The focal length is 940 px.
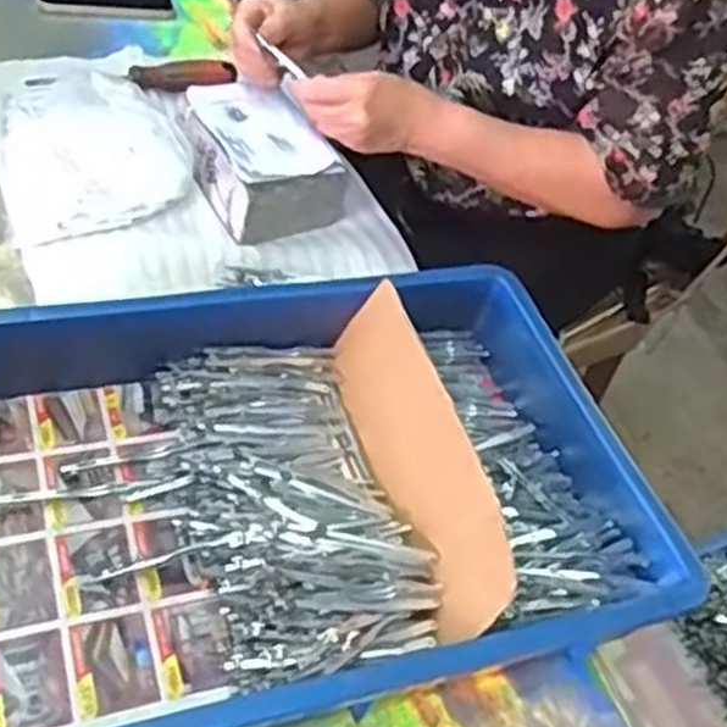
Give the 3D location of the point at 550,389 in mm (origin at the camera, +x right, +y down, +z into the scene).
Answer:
(140, 19, 720)

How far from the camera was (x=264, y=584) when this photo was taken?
55.4 centimetres

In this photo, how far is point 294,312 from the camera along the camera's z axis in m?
0.680

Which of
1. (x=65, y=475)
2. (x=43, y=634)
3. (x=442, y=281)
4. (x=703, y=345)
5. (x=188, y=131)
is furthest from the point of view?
(x=703, y=345)

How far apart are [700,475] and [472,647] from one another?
1037 millimetres

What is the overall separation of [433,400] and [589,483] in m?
0.127

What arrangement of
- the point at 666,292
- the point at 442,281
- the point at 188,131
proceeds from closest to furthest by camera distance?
the point at 442,281 < the point at 188,131 < the point at 666,292

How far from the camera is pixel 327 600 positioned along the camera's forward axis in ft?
1.813

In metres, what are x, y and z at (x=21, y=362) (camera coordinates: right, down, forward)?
(-0.226, 0.000, 0.612)

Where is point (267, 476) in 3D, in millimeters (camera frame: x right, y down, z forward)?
(-62, 73, 615)

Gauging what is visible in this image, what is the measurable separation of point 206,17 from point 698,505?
3.207 ft

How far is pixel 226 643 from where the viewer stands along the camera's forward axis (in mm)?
556

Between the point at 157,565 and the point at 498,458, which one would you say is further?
the point at 498,458

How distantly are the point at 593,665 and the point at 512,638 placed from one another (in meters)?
0.106

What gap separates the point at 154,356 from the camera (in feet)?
2.143

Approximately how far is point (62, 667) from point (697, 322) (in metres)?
1.327

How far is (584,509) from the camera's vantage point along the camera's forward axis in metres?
0.651

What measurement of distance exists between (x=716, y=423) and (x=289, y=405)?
1.034 m

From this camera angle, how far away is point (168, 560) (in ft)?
1.897

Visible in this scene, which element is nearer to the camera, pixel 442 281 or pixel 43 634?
pixel 43 634

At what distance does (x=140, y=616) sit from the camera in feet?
1.822

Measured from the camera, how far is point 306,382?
0.691m

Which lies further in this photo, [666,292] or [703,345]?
[703,345]
